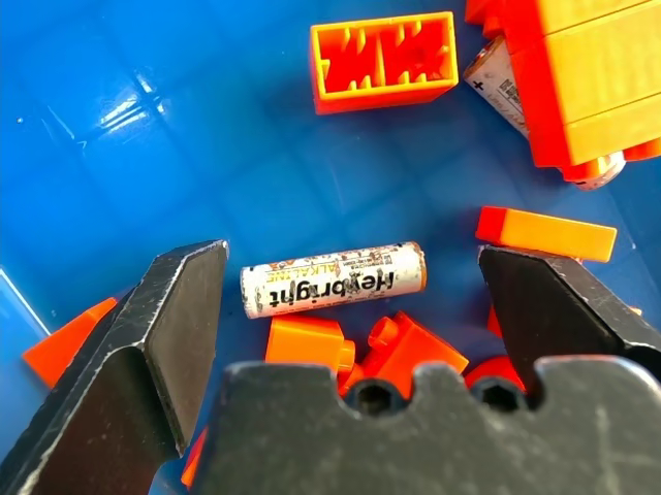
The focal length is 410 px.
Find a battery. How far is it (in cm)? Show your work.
Location: (324, 281)
Edges: (242, 294), (425, 264)
Apparent size = √((425 − 242)² + (294 − 264)²) = 185 px
Physical size ≈ 4.8 cm
Distance = focal length × physical size ÷ apparent size = 410 × 4.8 ÷ 185 = 10.6 cm
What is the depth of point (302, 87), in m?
0.111
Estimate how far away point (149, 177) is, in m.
0.110
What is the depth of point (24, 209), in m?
0.107
